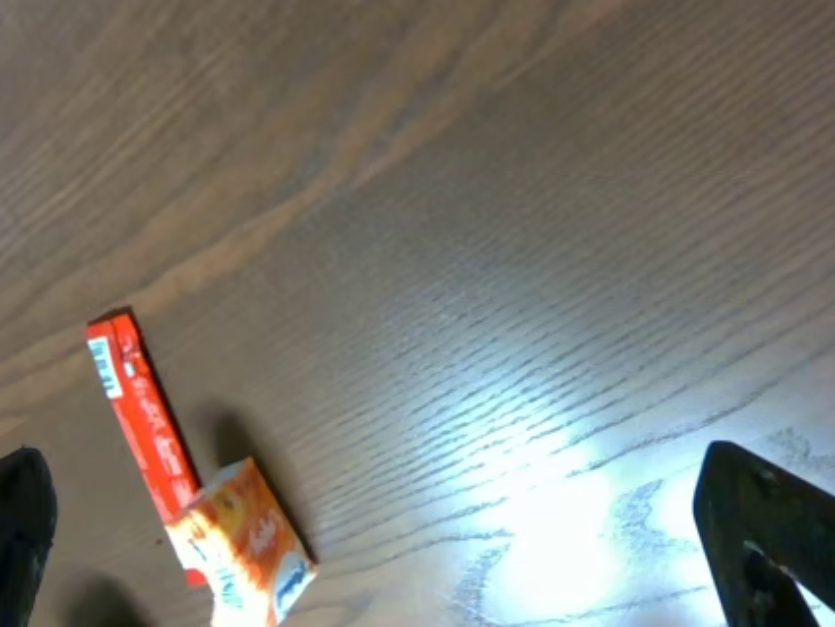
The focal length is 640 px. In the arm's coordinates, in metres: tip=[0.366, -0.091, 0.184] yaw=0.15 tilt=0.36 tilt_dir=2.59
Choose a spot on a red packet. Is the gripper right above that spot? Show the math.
Red packet: pixel (130, 384)
Going straight down, the gripper lands at: (490, 267)
Offset right in the image ≈ -0.184 m
Offset up in the image ≈ -0.072 m
Image right, in the arm's axes = (cos(yaw), sin(yaw)) = (cos(0.15), sin(0.15)) = (0.989, 0.149)
Image up, in the arm's axes = (-sin(yaw), cos(yaw)) = (-0.149, 0.989)
Move = offset right × image right + offset up × image up = -0.184 × (0.989, 0.149) + (-0.072) × (-0.149, 0.989) = (-0.171, -0.099) m
New position = tip + move = (0.366, -0.091) + (-0.171, -0.099) = (0.195, -0.190) m
Length of the move = √((-0.171)² + (-0.099)²) = 0.198 m
Lined up (within 0.02 m)? 0.198 ≥ 0.02, so no
